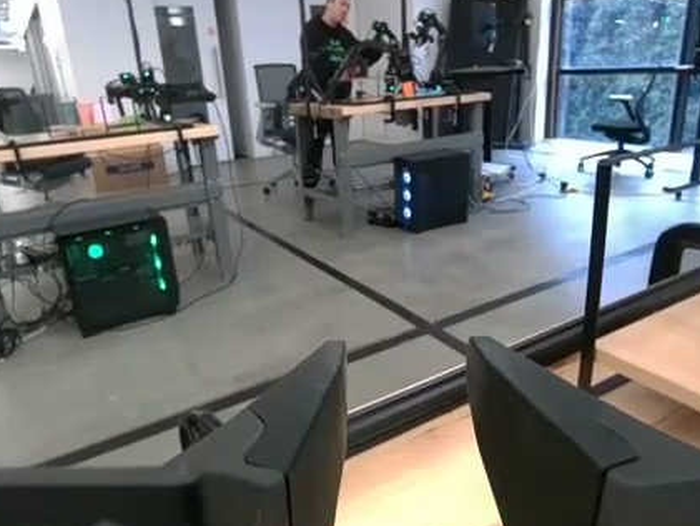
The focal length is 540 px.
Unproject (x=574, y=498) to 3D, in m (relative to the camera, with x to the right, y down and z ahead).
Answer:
(0.027, 0.028, 0.063)

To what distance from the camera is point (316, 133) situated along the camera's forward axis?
352.6 centimetres

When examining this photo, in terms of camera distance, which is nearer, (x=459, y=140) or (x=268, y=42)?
(x=459, y=140)

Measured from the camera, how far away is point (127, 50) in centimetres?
492.1

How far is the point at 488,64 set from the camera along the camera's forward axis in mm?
4082

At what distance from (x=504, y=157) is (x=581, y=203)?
1.334m

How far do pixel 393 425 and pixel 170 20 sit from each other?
222.78 inches

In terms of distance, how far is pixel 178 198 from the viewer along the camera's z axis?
259.1 cm

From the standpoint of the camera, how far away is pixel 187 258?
3.310 metres

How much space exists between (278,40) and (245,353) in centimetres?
419.6

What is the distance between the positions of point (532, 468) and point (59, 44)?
17.012 feet

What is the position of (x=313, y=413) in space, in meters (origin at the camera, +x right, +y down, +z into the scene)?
(-0.005, 0.020, 0.072)

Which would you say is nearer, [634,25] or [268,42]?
[634,25]

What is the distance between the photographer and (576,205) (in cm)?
384.0

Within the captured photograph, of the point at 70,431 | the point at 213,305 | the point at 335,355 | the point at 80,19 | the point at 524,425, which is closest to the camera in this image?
the point at 524,425

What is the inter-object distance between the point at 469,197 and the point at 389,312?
1.530m

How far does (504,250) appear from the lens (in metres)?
3.071

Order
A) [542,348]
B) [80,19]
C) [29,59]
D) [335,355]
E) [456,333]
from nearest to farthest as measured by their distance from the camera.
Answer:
[335,355] → [542,348] → [456,333] → [29,59] → [80,19]

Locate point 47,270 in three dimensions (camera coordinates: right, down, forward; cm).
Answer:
(-137.3, 3.4, 244.4)

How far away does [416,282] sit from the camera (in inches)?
107.34

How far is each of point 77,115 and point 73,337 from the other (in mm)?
1040

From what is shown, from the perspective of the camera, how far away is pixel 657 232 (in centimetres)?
318.6

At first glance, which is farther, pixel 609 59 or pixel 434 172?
pixel 609 59
